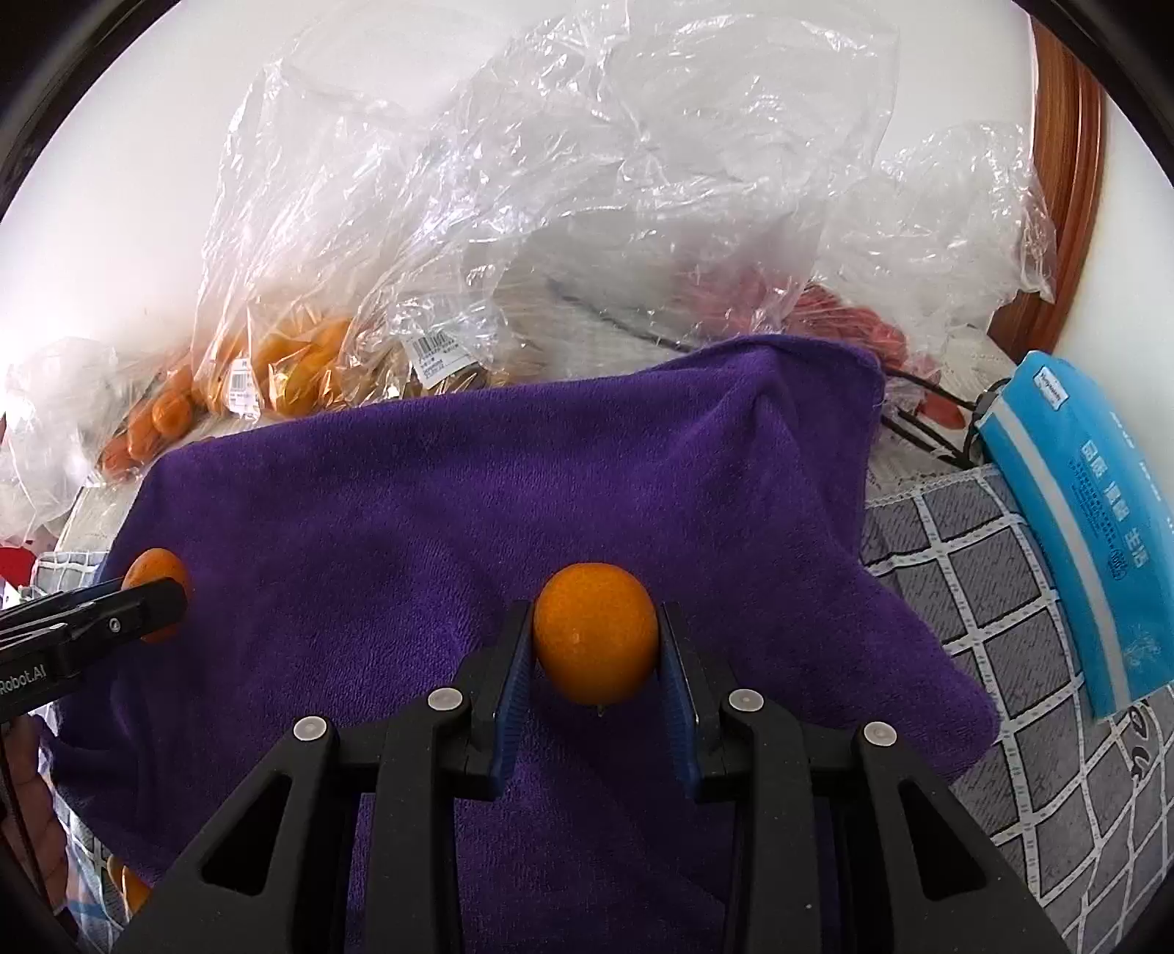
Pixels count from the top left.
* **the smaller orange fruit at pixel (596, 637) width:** 30 millimetres
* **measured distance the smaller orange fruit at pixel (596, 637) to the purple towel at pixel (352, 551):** 117 millimetres
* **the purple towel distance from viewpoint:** 162 millimetres
